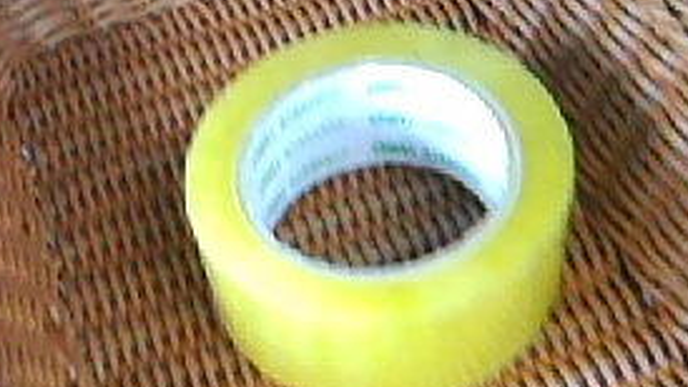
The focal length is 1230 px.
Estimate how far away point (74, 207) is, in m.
0.421
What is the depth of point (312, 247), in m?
0.397
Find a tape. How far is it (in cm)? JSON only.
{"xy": [360, 96], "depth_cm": 38.1}
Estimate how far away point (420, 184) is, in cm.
40.3
